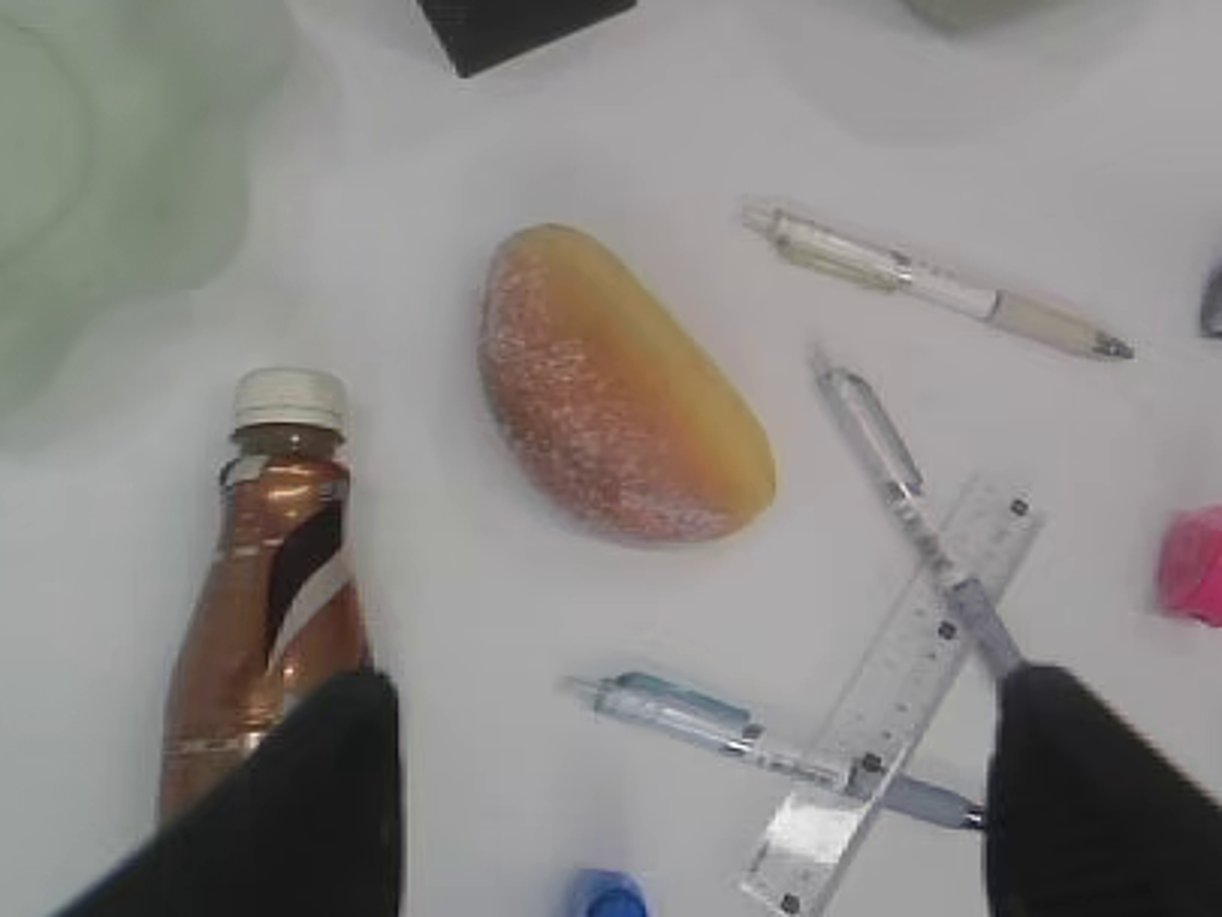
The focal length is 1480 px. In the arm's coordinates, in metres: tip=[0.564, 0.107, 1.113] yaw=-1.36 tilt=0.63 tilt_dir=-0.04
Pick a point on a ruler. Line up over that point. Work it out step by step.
Ruler: pixel (894, 704)
Spot straight below the gripper: (477, 753)
Gap right in the image ~ 0.132 m
Gap up in the image ~ 0.017 m
Image right, in the arm's axes = (cos(yaw), sin(yaw)) = (cos(-1.36), sin(-1.36)) = (0.209, -0.978)
Image up, in the arm's axes = (-sin(yaw), cos(yaw)) = (0.978, 0.209)
Move = gap right * image right + gap up * image up = 0.132 * (0.209, -0.978) + 0.017 * (0.978, 0.209) = (0.044, -0.126) m
New position = tip + move = (0.564, 0.107) + (0.044, -0.126) = (0.608, -0.019) m
Length of the move = sqrt(0.044**2 + (-0.126)**2) = 0.133 m
Lined up before moving (within 0.02 m)? 0.133 >= 0.02, so no
